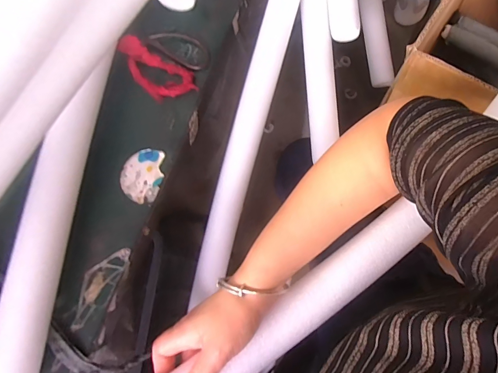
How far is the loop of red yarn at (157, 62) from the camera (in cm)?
46.4
